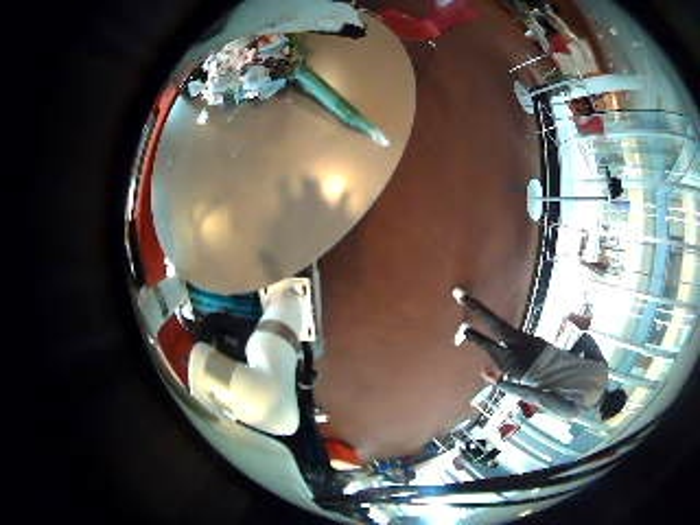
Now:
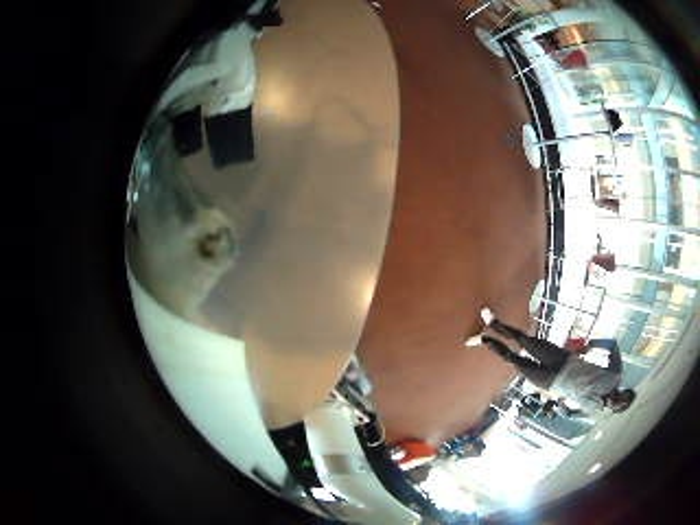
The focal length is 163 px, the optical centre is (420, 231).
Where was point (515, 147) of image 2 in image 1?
[518, 196]
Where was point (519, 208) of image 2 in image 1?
[508, 251]
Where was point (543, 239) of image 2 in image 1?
[526, 286]
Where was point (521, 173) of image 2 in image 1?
[518, 221]
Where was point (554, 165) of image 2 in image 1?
[552, 221]
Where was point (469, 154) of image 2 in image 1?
[472, 190]
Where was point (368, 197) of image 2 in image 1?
[383, 169]
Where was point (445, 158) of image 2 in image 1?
[450, 188]
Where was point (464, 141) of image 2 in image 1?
[471, 179]
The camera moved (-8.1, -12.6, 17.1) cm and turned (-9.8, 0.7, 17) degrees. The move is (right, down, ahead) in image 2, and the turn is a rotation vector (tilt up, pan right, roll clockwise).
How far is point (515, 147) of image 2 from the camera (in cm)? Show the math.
In image 1: (518, 196)
Lens distortion: too large to triangulate
Estimated depth ≈ 149.8 cm
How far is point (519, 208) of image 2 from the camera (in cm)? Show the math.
In image 1: (508, 251)
Lens distortion: too large to triangulate
Estimated depth ≈ 159.8 cm
